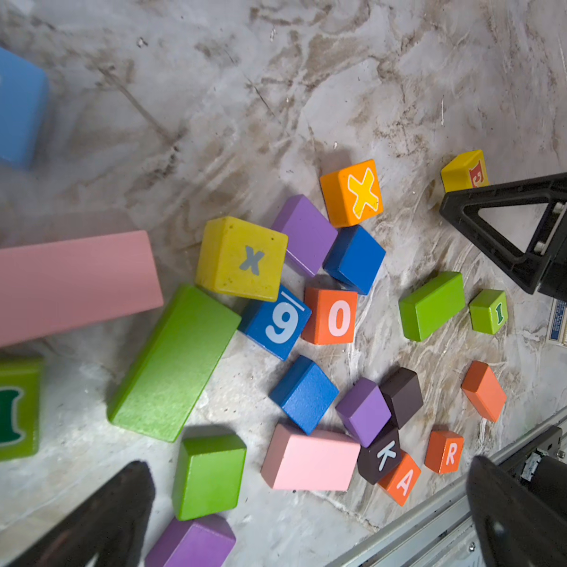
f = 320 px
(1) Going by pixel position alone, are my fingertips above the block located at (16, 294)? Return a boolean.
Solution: False
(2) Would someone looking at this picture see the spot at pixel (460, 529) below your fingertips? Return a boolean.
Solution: True
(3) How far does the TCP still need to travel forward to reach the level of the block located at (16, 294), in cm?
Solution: 3.2
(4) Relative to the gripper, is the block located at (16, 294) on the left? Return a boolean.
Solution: True
